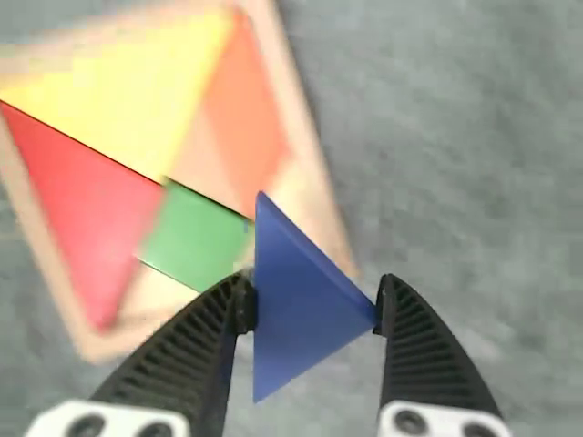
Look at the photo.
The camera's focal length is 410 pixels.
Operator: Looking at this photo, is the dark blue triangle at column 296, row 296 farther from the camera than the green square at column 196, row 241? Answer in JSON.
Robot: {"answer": false}
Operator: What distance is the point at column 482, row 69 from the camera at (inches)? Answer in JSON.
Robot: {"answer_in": 6.5}
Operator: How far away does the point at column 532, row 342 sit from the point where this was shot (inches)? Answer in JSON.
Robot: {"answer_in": 7.2}
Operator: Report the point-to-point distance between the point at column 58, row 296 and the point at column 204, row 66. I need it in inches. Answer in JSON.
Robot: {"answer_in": 4.4}
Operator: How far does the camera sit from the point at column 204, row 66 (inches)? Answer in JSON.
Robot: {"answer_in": 6.1}
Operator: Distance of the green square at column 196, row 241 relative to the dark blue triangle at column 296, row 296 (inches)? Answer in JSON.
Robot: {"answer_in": 2.4}
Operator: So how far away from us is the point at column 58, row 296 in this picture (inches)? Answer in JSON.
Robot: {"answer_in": 6.7}
